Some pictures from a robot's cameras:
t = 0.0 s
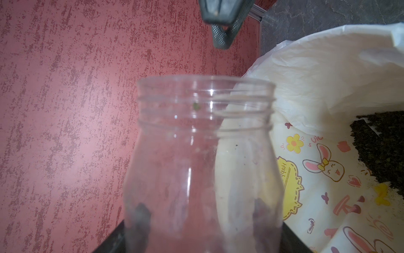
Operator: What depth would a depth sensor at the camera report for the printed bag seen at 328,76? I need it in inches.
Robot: 7.1 inches from the camera.
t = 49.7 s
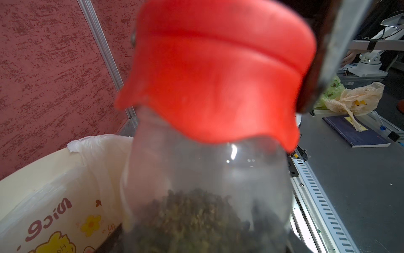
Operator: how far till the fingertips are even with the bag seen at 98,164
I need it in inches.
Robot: About 5.3 inches.
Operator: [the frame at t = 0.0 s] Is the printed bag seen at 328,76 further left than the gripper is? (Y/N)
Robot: N
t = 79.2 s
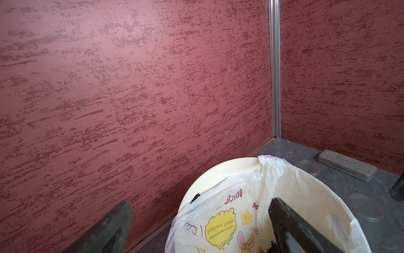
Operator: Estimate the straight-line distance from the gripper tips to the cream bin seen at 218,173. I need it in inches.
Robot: It's 10.1 inches.
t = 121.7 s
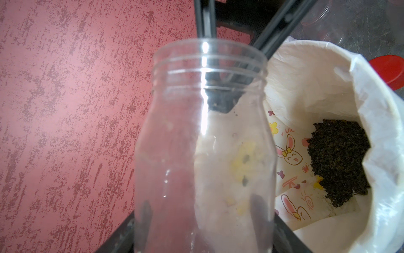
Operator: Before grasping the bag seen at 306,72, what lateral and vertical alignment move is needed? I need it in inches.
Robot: Just 6.0 inches right and 2.4 inches up.
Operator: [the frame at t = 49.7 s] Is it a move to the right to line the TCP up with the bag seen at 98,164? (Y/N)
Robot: N
